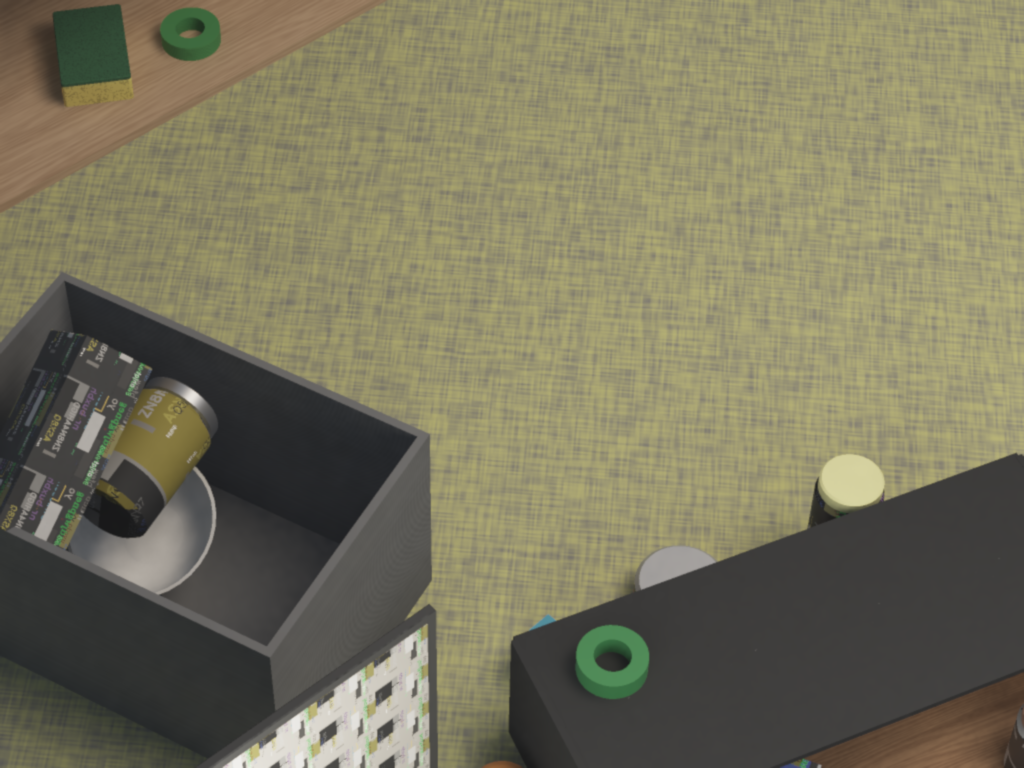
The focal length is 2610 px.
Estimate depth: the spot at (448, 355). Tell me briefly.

Its depth is about 2.58 meters.

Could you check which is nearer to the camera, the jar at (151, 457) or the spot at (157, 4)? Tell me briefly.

Looks like the jar at (151, 457).

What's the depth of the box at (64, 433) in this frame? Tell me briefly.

It's 2.18 meters away.

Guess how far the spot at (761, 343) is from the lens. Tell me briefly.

About 2.59 meters from the camera.

